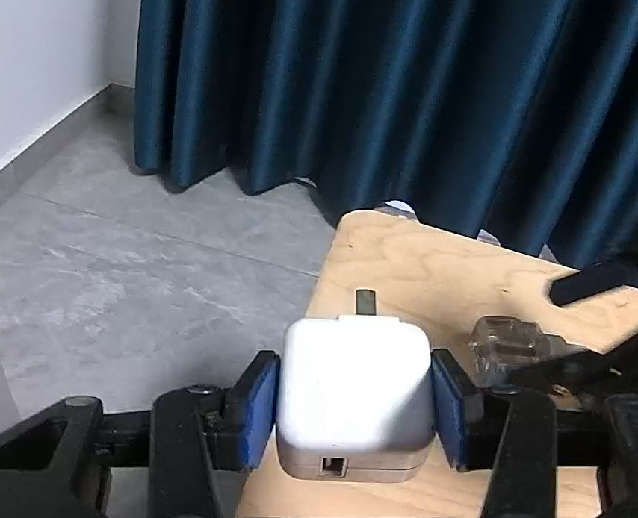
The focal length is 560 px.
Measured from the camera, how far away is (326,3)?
2.809 ft

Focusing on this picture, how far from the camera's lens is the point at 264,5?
0.88 m

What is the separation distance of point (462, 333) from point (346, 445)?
23.8 centimetres

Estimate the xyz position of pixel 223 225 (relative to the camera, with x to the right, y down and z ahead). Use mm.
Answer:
(-174, -60, 1001)

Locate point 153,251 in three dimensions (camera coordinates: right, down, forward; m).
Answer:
(-0.281, -0.011, 0.914)

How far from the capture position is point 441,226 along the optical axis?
1.01 m

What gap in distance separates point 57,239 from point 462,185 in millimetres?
716

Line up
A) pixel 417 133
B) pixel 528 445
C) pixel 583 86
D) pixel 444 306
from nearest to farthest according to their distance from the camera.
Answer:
pixel 528 445 → pixel 444 306 → pixel 583 86 → pixel 417 133

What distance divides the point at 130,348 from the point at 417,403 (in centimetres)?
69.2

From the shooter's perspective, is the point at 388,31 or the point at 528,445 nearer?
the point at 528,445

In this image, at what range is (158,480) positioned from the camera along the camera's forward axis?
7.4 cm

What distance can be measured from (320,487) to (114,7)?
108.6 centimetres

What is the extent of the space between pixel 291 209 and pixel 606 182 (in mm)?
601

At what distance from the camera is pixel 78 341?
2.406ft

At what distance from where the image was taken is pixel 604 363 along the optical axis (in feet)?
0.70

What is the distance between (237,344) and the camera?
0.80 m

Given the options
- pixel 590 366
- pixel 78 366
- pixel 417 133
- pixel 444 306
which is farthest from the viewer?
pixel 417 133

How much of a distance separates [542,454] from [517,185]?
0.94 meters

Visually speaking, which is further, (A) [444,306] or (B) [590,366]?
(A) [444,306]

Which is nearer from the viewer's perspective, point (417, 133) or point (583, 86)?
point (583, 86)

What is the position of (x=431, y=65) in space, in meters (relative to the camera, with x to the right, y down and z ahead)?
(0.183, -0.317, 0.857)

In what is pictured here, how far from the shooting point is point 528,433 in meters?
0.08

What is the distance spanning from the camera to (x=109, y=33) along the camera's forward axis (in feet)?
3.45
